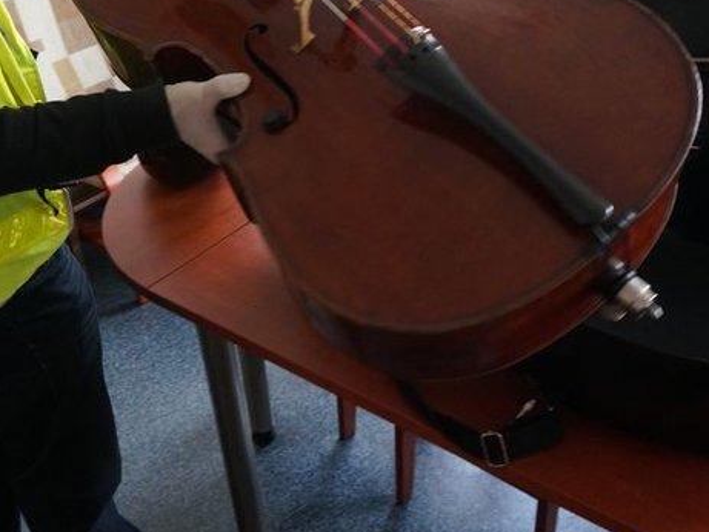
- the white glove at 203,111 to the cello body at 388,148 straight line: 0.22 metres.
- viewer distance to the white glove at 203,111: 1.15 metres.
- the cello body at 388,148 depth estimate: 1.08 metres.
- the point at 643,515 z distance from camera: 1.06 metres.
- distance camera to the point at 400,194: 1.04 metres.
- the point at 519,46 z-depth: 1.14 metres.
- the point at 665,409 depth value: 1.09 metres.
